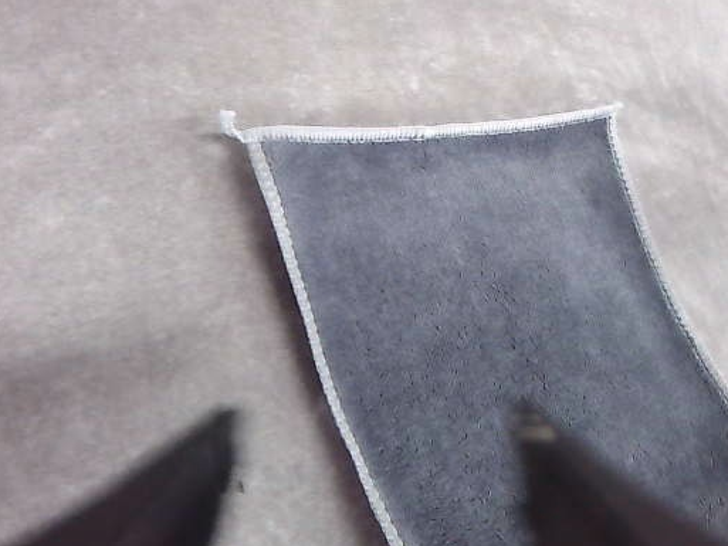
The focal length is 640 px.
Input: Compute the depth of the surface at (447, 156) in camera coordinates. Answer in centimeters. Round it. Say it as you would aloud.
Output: Thirty-four centimetres
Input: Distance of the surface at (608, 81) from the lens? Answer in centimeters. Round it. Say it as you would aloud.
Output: Forty-four centimetres
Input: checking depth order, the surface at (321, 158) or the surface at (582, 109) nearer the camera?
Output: The surface at (321, 158)
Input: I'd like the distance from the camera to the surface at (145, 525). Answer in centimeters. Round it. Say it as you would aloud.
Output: Eight centimetres
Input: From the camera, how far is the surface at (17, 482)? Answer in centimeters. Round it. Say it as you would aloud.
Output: Twenty centimetres
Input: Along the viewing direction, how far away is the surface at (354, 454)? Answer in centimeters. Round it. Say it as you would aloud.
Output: Twenty-five centimetres
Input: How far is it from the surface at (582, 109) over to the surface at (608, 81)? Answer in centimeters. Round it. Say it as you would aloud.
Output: Five centimetres
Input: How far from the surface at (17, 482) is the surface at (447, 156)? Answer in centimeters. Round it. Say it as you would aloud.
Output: Twenty-four centimetres
